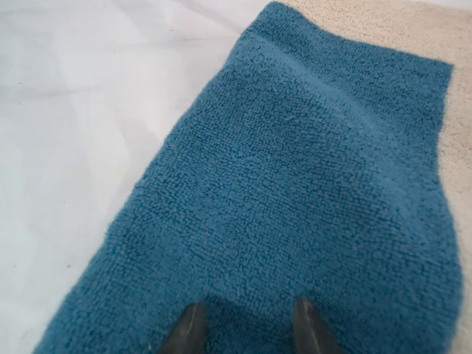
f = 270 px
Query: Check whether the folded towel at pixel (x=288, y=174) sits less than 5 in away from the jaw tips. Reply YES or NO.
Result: YES
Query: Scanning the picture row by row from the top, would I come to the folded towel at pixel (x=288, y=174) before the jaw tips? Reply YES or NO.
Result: YES
